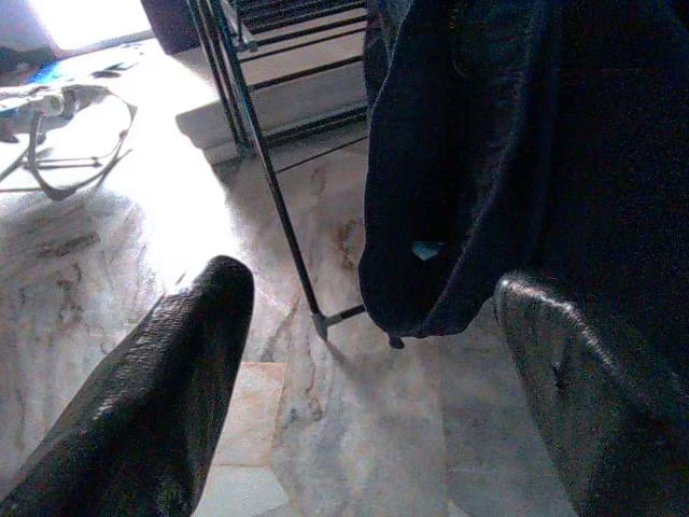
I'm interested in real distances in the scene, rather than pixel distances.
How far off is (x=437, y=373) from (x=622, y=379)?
80.9 centimetres

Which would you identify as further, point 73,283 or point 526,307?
point 73,283

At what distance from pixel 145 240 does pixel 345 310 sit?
65.9 centimetres

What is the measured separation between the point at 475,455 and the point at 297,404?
32.6 centimetres

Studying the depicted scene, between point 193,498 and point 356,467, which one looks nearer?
point 193,498

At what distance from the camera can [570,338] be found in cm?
7.1

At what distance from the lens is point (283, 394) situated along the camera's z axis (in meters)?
0.839

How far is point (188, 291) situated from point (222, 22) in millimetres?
710

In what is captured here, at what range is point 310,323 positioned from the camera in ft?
3.106

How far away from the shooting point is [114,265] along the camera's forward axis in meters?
1.161

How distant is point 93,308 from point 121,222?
0.330m

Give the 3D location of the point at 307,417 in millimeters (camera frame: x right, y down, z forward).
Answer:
(-74, 291, 803)

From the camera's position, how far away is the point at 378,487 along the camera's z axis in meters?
0.709

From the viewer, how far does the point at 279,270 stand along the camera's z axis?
1067mm

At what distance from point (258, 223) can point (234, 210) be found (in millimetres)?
107

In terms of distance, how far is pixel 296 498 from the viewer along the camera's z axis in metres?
0.712

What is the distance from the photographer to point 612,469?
0.206 feet

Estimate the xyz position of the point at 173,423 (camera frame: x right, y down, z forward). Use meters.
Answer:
(-0.024, 0.023, 0.060)

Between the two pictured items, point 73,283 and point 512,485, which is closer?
point 512,485

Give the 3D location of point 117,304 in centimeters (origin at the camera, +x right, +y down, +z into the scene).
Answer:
(-55.9, 11.0, 106.0)

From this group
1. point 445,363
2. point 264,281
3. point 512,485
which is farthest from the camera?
point 264,281

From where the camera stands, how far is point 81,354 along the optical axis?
0.966 metres

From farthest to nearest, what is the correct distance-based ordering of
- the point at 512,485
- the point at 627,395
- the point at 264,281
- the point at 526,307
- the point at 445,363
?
the point at 264,281, the point at 445,363, the point at 512,485, the point at 526,307, the point at 627,395
